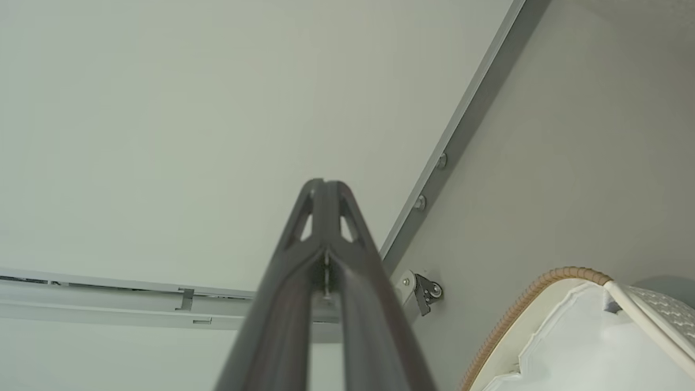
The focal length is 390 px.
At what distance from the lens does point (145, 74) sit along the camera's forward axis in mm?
551

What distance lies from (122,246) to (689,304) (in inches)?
33.79

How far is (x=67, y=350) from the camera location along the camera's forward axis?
0.632 m

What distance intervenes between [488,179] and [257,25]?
18.95 inches

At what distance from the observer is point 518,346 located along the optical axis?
0.473 metres

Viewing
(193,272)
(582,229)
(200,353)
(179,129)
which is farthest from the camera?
(193,272)

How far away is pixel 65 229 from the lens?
682 mm

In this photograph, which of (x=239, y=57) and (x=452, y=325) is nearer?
(x=239, y=57)

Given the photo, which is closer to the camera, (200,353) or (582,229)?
(582,229)

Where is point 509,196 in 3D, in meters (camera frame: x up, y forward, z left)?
(0.000, 0.679, -0.269)

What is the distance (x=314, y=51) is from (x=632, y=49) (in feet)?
1.402

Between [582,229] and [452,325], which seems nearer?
[582,229]

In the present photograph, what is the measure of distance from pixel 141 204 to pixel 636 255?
2.463 feet

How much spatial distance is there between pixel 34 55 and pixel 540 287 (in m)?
0.707

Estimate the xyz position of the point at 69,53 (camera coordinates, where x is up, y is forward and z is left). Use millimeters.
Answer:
(203, 504, 398)

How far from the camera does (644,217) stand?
483 millimetres

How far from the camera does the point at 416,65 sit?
63.9 centimetres

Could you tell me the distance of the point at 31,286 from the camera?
685 millimetres

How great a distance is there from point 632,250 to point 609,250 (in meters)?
0.028

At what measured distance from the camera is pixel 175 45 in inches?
21.12

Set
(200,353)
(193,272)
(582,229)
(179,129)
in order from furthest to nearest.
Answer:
1. (193,272)
2. (200,353)
3. (179,129)
4. (582,229)

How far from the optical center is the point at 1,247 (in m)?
0.673

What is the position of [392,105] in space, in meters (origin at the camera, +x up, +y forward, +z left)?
(0.158, 0.677, -0.078)
